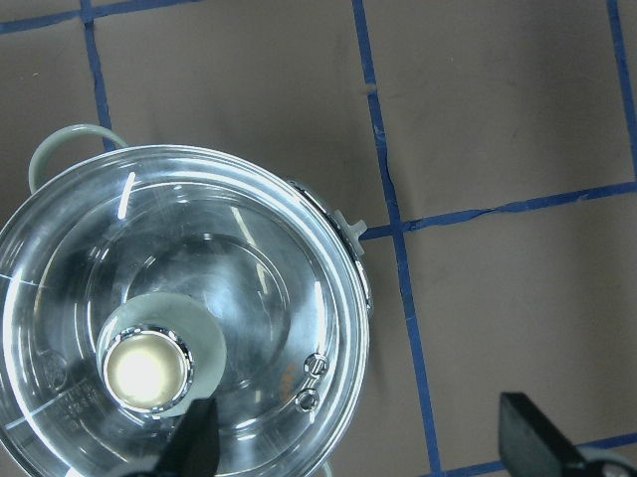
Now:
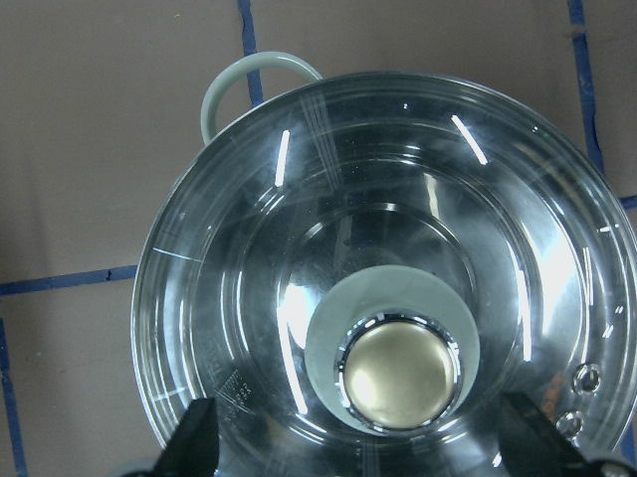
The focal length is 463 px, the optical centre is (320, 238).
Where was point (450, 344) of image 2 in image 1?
[185, 350]
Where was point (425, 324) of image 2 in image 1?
[166, 335]
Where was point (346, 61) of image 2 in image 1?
[186, 113]
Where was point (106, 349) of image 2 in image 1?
out of view
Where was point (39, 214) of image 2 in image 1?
out of view
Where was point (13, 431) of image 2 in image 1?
out of view
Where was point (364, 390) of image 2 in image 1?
[123, 384]
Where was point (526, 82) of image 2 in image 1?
[332, 131]
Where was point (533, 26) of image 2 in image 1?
[336, 85]
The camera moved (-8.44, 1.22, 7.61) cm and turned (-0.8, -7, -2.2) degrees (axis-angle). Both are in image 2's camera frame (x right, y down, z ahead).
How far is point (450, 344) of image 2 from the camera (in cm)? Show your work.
Match in image 1: (185, 350)
Lens distortion: small
Without the rotation = (185, 350) rotated by (0.8, 7, 2.2) degrees = (241, 336)
Parallax in x = 241 - 450 = -209 px
Pixels from centre = 241 - 320 = -79 px
Depth = (focal length * move right - pixels from centre * move ahead) / parallax = (463 * (-8.44) - (-79) * 7.61) / (-209) = (-3907.72 - (-601.19)) / (-209) = -3306.53 / (-209) = 15.8 cm
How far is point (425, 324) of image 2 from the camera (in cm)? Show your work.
Match in image 1: (166, 335)
Lens distortion: small
Without the rotation = (166, 335) rotated by (0.8, 7, 2.2) degrees = (224, 321)
Parallax in x = 224 - 425 = -201 px
Pixels from centre = 224 - 320 = -96 px
Depth = (focal length * move right - pixels from centre * move ahead) / parallax = (463 * (-8.44) - (-96) * 7.61) / (-201) = (-3907.72 - (-730.56)) / (-201) = -3177.16 / (-201) = 15.8 cm
